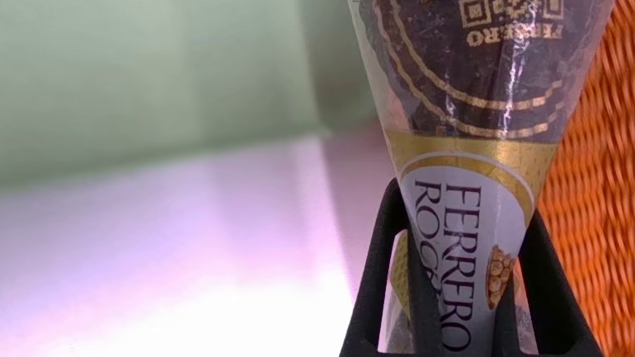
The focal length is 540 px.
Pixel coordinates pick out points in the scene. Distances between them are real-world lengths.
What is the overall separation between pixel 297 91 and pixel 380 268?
18.4 cm

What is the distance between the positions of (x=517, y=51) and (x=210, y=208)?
20.8 cm

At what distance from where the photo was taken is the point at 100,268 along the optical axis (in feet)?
0.821

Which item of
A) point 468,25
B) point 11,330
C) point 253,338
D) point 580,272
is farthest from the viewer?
point 580,272

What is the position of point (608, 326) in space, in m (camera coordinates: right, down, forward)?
(0.185, 0.095, 0.312)

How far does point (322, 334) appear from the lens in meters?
0.282

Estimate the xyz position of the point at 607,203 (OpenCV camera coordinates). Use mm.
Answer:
(177, 15, 303)

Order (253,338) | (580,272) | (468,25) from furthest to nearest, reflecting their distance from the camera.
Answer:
(580,272) → (253,338) → (468,25)

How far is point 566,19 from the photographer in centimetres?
6.9

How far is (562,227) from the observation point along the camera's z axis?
0.985ft

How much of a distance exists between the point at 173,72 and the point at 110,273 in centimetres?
9.3

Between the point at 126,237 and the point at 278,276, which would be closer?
the point at 126,237

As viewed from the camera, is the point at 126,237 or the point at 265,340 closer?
the point at 126,237

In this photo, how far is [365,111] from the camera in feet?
0.904

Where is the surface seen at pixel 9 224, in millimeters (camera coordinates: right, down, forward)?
(-124, 20, 239)

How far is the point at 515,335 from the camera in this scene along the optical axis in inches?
2.94

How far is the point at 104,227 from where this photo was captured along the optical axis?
0.249 metres

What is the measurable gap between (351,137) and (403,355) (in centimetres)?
20.8

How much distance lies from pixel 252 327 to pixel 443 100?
0.221 metres

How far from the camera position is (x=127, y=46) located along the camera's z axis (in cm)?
24.3

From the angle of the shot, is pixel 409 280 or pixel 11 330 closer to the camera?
pixel 409 280

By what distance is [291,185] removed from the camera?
27.0cm

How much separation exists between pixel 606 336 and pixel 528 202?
29.7 cm
